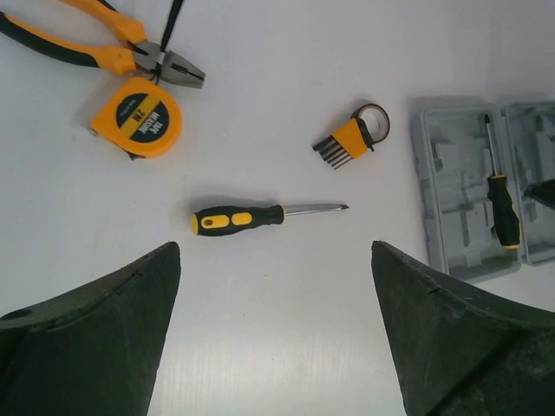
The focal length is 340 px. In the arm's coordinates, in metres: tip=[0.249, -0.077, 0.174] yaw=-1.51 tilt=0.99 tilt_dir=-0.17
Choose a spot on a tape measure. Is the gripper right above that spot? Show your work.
Tape measure: at (140, 120)
Where the gripper would land: (218, 243)
Gap right in the picture ≈ -0.066 m
Gap up in the picture ≈ 0.099 m
Picture right, in the arm's axes = (cos(yaw), sin(yaw)) = (cos(-1.51), sin(-1.51)) = (0.061, -0.998)
Picture up, in the arm's axes = (-sin(yaw), cos(yaw)) = (0.998, 0.061)
Move = gap right · picture right + gap up · picture up = -0.066 · (0.061, -0.998) + 0.099 · (0.998, 0.061) = (0.095, 0.072) m
New position = tip + move = (0.249, -0.077) + (0.095, 0.072) = (0.344, -0.005) m
Length of the move = √(0.095² + 0.072²) = 0.119 m
Lined up (within 0.02 m)? 0.119 ≥ 0.02, so no
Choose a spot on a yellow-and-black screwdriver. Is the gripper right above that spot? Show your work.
Yellow-and-black screwdriver: at (217, 221)
Where the gripper would land: (218, 243)
Gap right in the picture ≈ -0.005 m
Gap up in the picture ≈ 0.018 m
Picture right, in the arm's axes = (cos(yaw), sin(yaw)) = (cos(-1.51), sin(-1.51)) = (0.061, -0.998)
Picture up, in the arm's axes = (-sin(yaw), cos(yaw)) = (0.998, 0.061)
Move = gap right · picture right + gap up · picture up = -0.005 · (0.061, -0.998) + 0.018 · (0.998, 0.061) = (0.018, 0.006) m
New position = tip + move = (0.249, -0.077) + (0.018, 0.006) = (0.267, -0.071) m
Length of the move = √(0.018² + 0.006²) = 0.019 m
Lined up (within 0.02 m)? 0.019 < 0.02, so yes
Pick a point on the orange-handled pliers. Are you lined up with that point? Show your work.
Orange-handled pliers: at (140, 55)
Where the gripper would land: (218, 243)
Gap right in the picture ≈ -0.068 m
Gap up in the picture ≈ 0.154 m
Picture right, in the arm's axes = (cos(yaw), sin(yaw)) = (cos(-1.51), sin(-1.51)) = (0.061, -0.998)
Picture up, in the arm's axes = (-sin(yaw), cos(yaw)) = (0.998, 0.061)
Move = gap right · picture right + gap up · picture up = -0.068 · (0.061, -0.998) + 0.154 · (0.998, 0.061) = (0.150, 0.077) m
New position = tip + move = (0.249, -0.077) + (0.150, 0.077) = (0.399, 0.000) m
Length of the move = √(0.150² + 0.077²) = 0.169 m
Lined up (within 0.02 m)? 0.169 ≥ 0.02, so no
